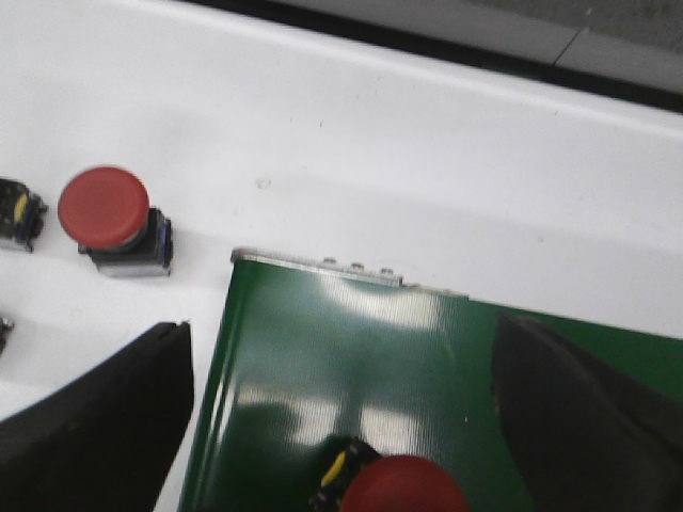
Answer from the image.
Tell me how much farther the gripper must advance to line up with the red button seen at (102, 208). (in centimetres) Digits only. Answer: 12.7
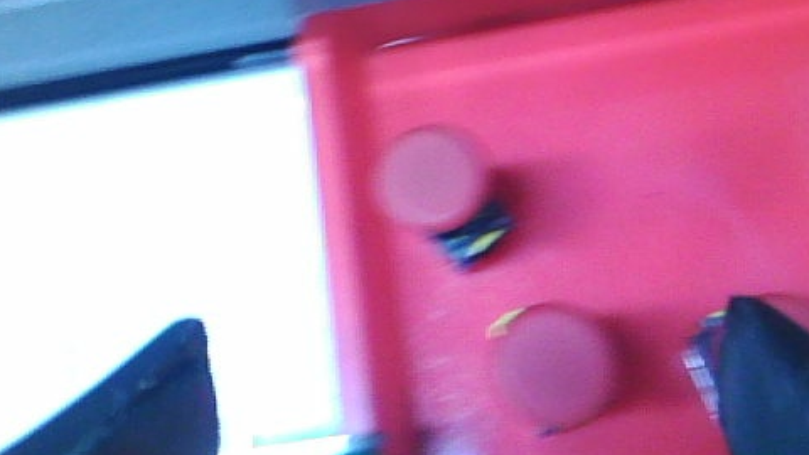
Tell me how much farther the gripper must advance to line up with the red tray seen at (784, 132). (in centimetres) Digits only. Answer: 22.8
